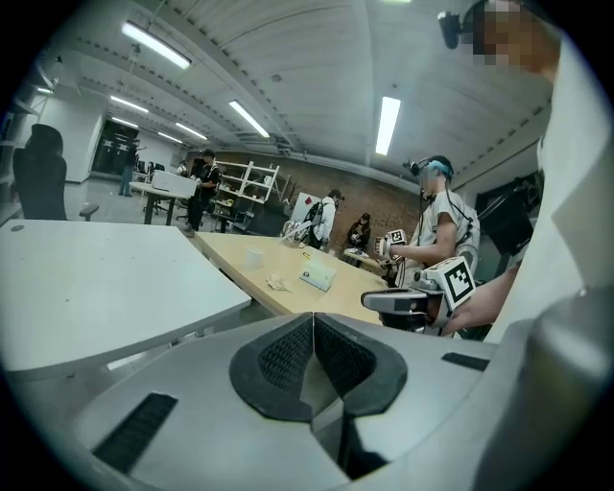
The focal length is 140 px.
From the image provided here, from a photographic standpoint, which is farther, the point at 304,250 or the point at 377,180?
the point at 377,180

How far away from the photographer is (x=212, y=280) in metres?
0.35

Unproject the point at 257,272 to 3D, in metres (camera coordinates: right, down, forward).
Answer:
(-0.194, 0.112, 0.515)

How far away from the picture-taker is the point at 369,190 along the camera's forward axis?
3.31m

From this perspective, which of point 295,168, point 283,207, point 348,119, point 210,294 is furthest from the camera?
point 295,168

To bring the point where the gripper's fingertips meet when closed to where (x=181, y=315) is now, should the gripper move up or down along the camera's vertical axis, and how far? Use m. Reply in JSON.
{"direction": "down", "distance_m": 0.085}

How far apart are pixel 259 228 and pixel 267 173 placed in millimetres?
2806

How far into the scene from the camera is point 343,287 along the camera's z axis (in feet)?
2.25

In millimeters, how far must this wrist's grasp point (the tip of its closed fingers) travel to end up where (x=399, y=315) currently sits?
175

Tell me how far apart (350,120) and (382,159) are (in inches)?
49.31

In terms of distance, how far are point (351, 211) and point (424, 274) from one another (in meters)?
3.42

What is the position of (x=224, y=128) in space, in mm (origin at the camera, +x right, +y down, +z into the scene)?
(-2400, -3244, 3119)

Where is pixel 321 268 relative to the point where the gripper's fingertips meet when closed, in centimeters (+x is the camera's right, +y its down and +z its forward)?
(4.0, 5.3, 46.5)

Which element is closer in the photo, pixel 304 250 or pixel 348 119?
pixel 304 250

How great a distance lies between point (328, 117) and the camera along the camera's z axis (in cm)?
216.0

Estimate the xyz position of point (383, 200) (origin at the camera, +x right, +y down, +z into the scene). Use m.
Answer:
(1.763, -1.008, 3.219)

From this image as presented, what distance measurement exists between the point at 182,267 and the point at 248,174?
13.333 feet

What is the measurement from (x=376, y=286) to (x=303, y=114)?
314.6cm

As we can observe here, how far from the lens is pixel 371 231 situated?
3294 mm

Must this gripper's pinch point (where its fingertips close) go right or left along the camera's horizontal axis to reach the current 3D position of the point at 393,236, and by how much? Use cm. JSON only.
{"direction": "right", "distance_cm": 42.9}

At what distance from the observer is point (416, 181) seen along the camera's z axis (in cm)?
298.0

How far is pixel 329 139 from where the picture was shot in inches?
113.52

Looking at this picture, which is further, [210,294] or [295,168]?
[295,168]

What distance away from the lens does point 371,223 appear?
3.30 metres

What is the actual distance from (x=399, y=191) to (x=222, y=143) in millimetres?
6251

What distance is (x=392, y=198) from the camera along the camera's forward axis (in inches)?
123.99

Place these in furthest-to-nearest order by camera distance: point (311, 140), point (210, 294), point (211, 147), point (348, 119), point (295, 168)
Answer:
1. point (211, 147)
2. point (295, 168)
3. point (311, 140)
4. point (348, 119)
5. point (210, 294)
